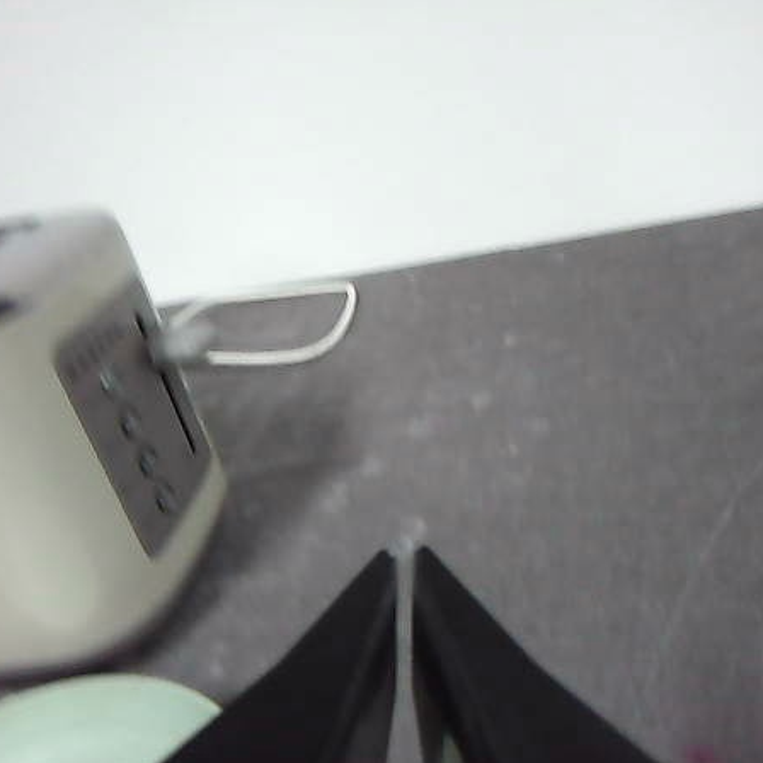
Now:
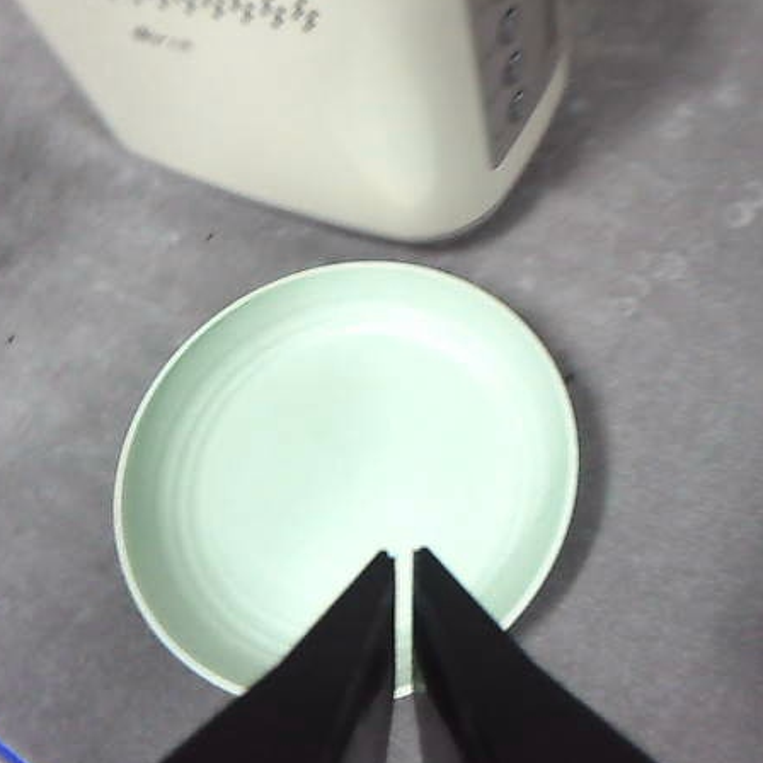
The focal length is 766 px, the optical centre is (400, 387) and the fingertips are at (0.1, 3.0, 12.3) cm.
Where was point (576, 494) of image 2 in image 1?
out of view
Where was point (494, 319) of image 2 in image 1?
[188, 711]
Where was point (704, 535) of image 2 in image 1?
out of view
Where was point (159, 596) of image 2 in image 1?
out of view
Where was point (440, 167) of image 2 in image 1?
[98, 576]
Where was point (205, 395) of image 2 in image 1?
out of view
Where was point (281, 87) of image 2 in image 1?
out of view
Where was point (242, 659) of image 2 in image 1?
out of view
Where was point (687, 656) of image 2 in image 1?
out of view
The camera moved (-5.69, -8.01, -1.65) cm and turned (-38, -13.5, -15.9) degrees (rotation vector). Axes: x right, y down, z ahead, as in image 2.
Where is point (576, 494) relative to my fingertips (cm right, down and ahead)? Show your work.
Match in image 1: out of view, so can't triangulate
Depth by eye ≈ 32.4 cm
Right of the camera = (x − centre x) × depth / focal length = (576 − 400) × 32.4 / 766 = 7.4 cm
Down from the camera = (y − centre y) × depth / focal length = (494 − 387) × 32.4 / 766 = 4.5 cm
From the fingertips = (right, down, depth) − fingertips = (7.4, 4.5, 32.4) − (0.1, 3.0, 12.3) = (7.3, 1.5, 20.1) cm
Would closing now pinch that exact spot? no
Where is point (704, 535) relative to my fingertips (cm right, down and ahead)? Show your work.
Match in image 1: out of view, so can't triangulate
Depth by eye ≈ 30.6 cm
Right of the camera = (x − centre x) × depth / focal length = (704 − 400) × 30.6 / 766 = 12.1 cm
Down from the camera = (y − centre y) × depth / focal length = (535 − 387) × 30.6 / 766 = 5.9 cm
From the fingertips = (right, down, depth) − fingertips = (12.1, 5.9, 30.6) − (0.1, 3.0, 12.3) = (12.0, 2.9, 18.3) cm
Would closing now pinch that exact spot? no
